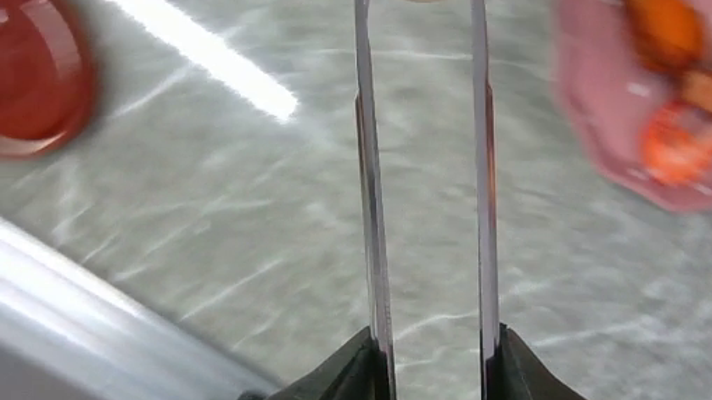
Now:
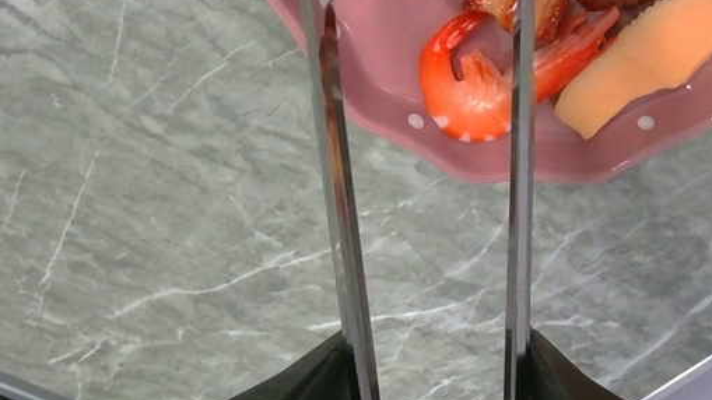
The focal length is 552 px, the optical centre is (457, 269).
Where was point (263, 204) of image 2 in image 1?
[518, 244]
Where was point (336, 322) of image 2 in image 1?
[556, 338]
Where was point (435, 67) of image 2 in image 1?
[652, 138]
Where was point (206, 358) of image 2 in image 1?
[452, 375]
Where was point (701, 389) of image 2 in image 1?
out of view
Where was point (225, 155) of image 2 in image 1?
[498, 210]
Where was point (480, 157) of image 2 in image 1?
[679, 195]
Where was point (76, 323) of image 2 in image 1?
hidden
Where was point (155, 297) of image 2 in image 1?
[427, 322]
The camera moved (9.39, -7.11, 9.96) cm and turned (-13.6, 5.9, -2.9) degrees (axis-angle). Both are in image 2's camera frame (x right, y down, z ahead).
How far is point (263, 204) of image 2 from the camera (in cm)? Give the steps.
Match in image 1: (518, 244)
Lens distortion: small
Without the rotation = (518, 244) rotated by (13.6, -5.9, 2.9) degrees = (467, 111)
Shift in x = 467 − 263 = 204 px
Pixels from centre = 467 − 457 = 10 px
Depth = (focal length × move right − pixels from centre × move ahead) ÷ shift = (552 × 9.39 − 10 × 9.96) ÷ 204 = (5183.28 − 99.6) ÷ 204 = 5083.68 ÷ 204 = 24.9 cm
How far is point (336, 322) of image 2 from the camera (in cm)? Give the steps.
Match in image 1: (556, 338)
Lens distortion: small
Without the rotation = (556, 338) rotated by (13.6, -5.9, 2.9) degrees = (498, 210)
Shift in x = 498 − 336 = 162 px
Pixels from centre = 498 − 457 = 41 px
Depth = (focal length × move right − pixels from centre × move ahead) ÷ shift = (552 × 9.39 − 41 × 9.96) ÷ 162 = (5183.28 − 408.36) ÷ 162 = 4774.92 ÷ 162 = 29.5 cm
